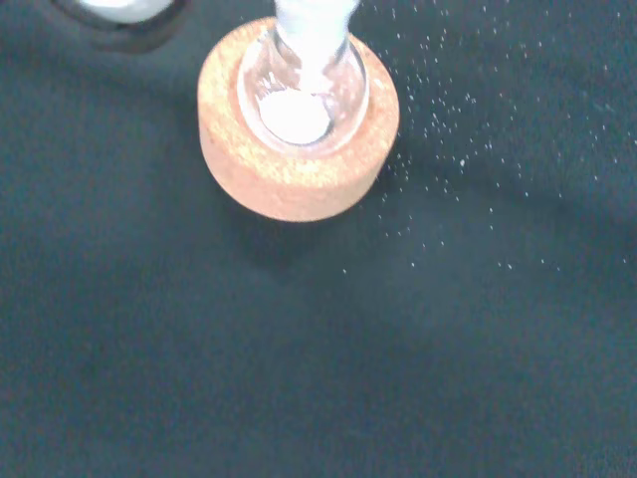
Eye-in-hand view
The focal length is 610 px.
[request] Depth check: which is nearer the camera, pixel 318,20 or pixel 303,124?
[reply] Pixel 318,20.
[request] Please tell me the depth of the small round-bottom flask near 304,96 as seen from the camera.
[reply] 223 mm.
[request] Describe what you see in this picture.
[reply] A clear glass vessel with something white in it sits in a round cork-like ring on a dark surface sprinkled with pale specks, with part of another pale object at the top left.
[request] I'm checking: pixel 489,286 further than 100 mm from the camera? True or false?
[reply] True.
[request] Estimate the distance from the camera to pixel 331,354.
[reply] 230 mm.
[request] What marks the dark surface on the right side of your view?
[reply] Small white specks are scattered across it.
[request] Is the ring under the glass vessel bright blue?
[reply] No, the ring is a tan, orange-brown color.
